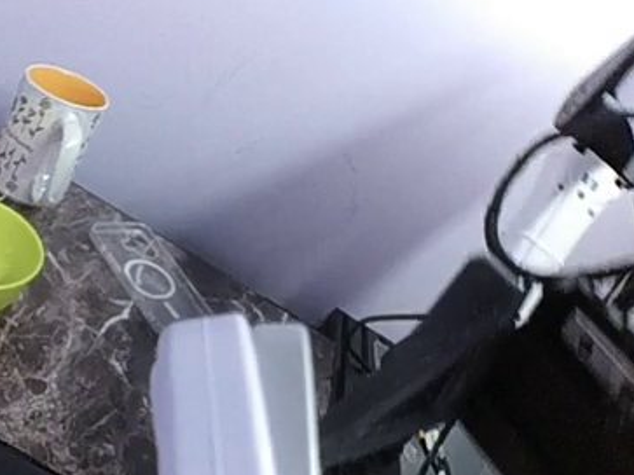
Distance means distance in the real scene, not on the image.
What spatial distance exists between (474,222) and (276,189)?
23.6 cm

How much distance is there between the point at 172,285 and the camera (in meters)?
0.58

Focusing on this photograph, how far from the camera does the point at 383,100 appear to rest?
0.65 metres

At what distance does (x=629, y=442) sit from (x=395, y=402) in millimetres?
71

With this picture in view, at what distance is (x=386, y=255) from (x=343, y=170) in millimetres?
118

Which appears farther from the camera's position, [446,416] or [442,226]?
[442,226]

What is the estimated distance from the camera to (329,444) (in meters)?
0.16

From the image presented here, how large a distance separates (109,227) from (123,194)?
134 mm

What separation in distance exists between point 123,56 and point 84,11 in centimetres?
7.4

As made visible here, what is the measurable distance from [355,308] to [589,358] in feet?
1.91

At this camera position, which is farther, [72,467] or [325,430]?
[72,467]

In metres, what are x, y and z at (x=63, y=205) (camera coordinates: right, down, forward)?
(-0.259, -0.037, 0.579)

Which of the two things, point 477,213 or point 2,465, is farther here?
point 477,213

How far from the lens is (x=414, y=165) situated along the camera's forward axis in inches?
26.72

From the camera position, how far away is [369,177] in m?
0.69

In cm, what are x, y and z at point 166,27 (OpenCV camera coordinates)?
(-16.3, -24.0, 63.6)

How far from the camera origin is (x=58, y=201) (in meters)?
0.54

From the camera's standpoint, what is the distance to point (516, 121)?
651 mm

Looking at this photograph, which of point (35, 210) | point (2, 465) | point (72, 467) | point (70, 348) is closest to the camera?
point (2, 465)

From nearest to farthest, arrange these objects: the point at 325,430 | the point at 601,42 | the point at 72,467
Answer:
the point at 325,430
the point at 72,467
the point at 601,42

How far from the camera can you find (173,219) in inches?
28.34

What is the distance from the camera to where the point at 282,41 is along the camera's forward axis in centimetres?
63.7

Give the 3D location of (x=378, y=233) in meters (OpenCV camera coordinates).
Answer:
(0.072, -0.006, 0.712)
